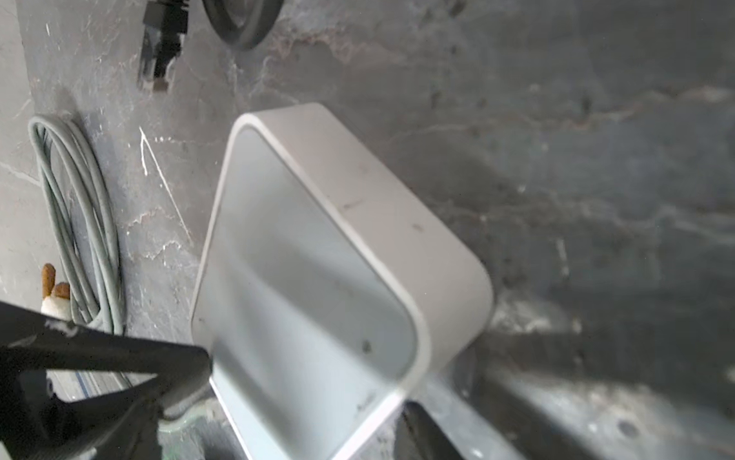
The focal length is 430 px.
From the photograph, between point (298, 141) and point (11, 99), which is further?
point (11, 99)

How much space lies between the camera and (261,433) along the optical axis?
138 mm

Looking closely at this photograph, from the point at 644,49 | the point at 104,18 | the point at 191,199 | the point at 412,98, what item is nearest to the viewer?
the point at 644,49

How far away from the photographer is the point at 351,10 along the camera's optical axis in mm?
99

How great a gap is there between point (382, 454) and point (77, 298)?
38.2cm

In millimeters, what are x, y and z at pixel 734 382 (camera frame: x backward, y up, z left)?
(-76, -19, -50)

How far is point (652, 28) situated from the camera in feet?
0.22

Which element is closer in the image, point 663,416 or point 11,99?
point 663,416

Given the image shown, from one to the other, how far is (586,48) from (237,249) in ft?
0.29

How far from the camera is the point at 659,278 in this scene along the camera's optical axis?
3.04 inches

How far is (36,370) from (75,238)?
0.34 meters

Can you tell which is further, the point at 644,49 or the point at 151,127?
the point at 151,127

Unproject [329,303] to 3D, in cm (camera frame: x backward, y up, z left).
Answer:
(-9.7, -1.5, 0.9)

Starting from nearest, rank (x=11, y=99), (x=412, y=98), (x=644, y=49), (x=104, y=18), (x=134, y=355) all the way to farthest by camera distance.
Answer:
1. (x=644, y=49)
2. (x=412, y=98)
3. (x=134, y=355)
4. (x=104, y=18)
5. (x=11, y=99)

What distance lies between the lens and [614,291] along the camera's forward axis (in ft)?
0.27

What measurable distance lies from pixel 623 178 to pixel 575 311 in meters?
0.02

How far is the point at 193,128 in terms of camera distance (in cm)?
16.7

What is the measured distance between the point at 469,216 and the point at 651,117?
34mm

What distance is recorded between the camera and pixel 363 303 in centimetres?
8.9

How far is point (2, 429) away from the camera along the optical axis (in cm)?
13.1

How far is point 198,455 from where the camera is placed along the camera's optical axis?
0.861 feet

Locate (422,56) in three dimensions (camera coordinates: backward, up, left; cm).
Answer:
(-9.1, 3.4, -1.1)
